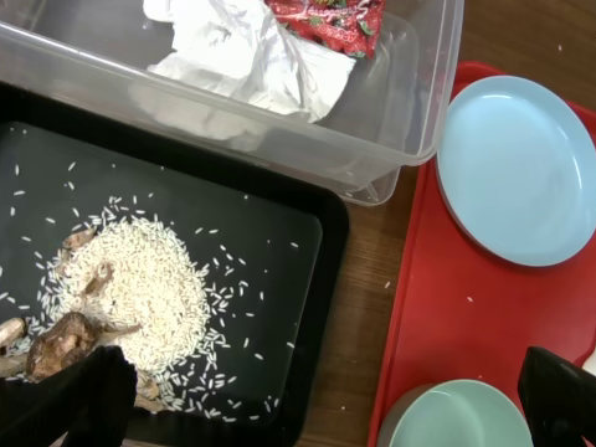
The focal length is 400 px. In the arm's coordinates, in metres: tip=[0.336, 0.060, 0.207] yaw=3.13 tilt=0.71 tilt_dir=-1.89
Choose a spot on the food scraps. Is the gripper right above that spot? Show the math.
Food scraps: at (127, 292)
Where the gripper would land: (251, 328)
Offset right in the picture ≈ -0.087 m
Offset up in the picture ≈ 0.025 m
Picture right, in the arm's axes = (cos(yaw), sin(yaw)) = (cos(3.13), sin(3.13)) = (-1.000, 0.012)
Picture up, in the arm's axes = (-sin(yaw), cos(yaw)) = (-0.012, -1.000)
Move = offset right × picture right + offset up × picture up = -0.087 × (-1.000, 0.012) + 0.025 × (-0.012, -1.000) = (0.087, -0.026) m
Goal = tip + move = (0.336, 0.060) + (0.087, -0.026) = (0.423, 0.034) m
Length of the move = √(0.087² + (-0.026)²) = 0.091 m
Lined up (within 0.02 m)? 0.091 ≥ 0.02, so no
